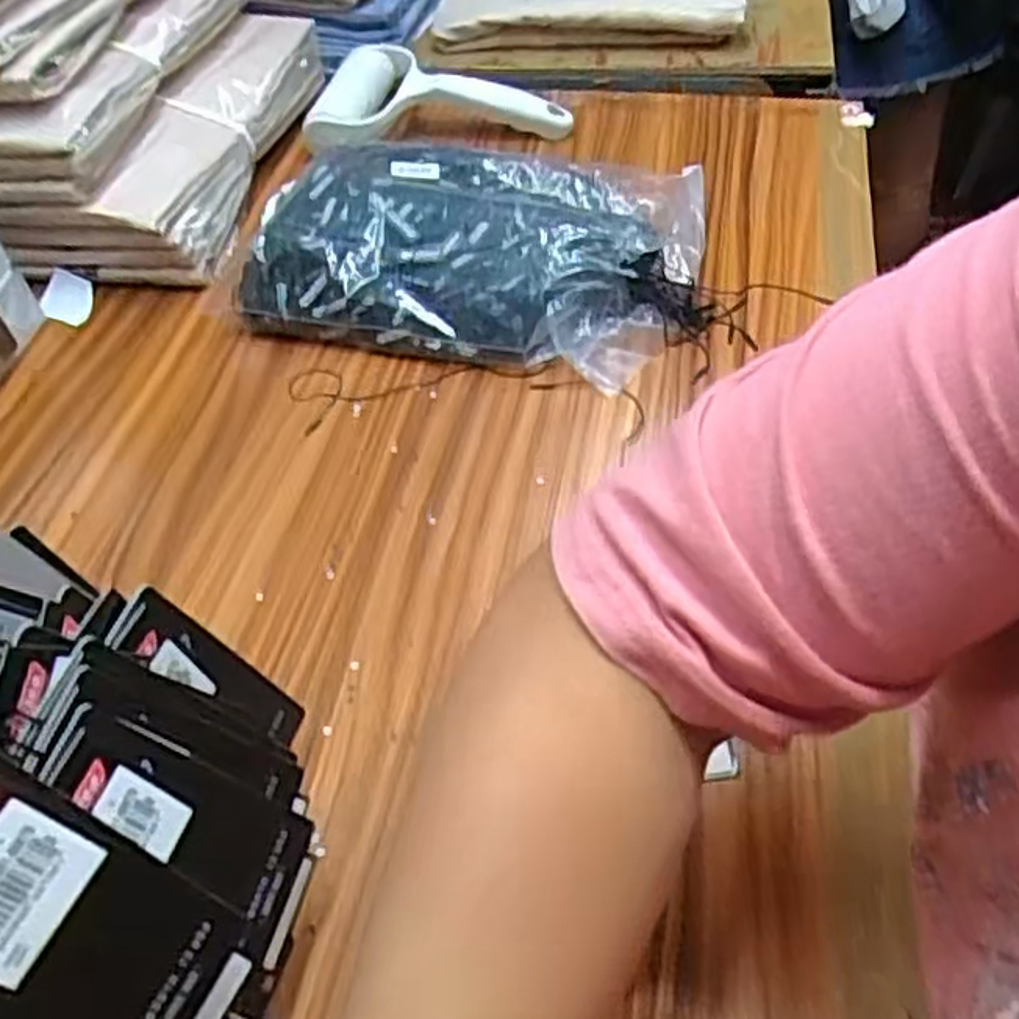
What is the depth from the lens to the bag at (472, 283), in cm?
58.8
